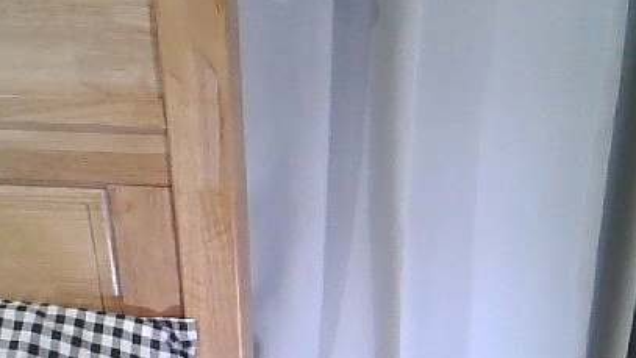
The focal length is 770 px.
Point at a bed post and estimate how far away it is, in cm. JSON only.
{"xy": [194, 11], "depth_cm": 68.5}
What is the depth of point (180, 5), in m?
0.683
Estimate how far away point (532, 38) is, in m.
0.800
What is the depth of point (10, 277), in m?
0.813
